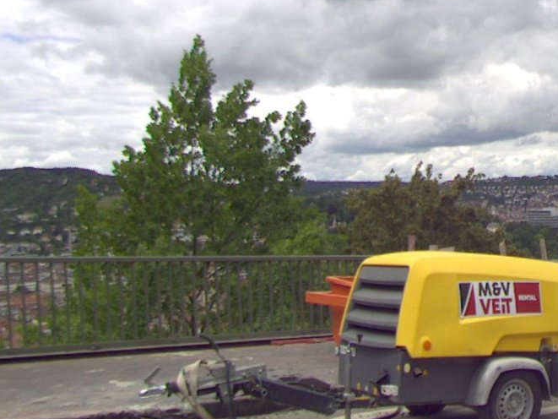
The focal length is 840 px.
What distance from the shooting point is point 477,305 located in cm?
607

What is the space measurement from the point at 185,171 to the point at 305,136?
3.20 m

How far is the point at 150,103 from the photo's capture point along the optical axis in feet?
58.8

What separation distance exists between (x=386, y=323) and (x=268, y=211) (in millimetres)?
12706

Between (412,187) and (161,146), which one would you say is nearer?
(161,146)

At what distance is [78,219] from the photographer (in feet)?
61.5

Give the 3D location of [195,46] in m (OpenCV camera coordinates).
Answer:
(-1.61, -3.25, 18.26)

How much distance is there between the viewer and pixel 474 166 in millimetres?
21316

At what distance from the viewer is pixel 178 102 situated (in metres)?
18.1

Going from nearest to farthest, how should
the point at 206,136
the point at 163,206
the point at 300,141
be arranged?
the point at 206,136 → the point at 300,141 → the point at 163,206

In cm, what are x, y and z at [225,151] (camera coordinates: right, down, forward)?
(-97, -109, 1733)

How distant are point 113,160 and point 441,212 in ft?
24.5

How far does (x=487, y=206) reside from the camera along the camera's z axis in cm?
2204

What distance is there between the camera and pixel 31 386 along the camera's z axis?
26.5 ft

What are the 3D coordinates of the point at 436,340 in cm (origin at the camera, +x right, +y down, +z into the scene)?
(110, 89, 583)

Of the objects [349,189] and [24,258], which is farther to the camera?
[349,189]

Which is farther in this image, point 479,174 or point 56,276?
point 479,174

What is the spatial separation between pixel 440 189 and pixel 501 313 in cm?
1469

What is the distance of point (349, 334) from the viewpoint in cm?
657

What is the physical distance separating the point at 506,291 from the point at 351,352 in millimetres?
1259

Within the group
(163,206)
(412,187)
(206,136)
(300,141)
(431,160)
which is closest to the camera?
(206,136)

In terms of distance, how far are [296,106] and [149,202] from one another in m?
3.43

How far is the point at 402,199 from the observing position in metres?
22.2
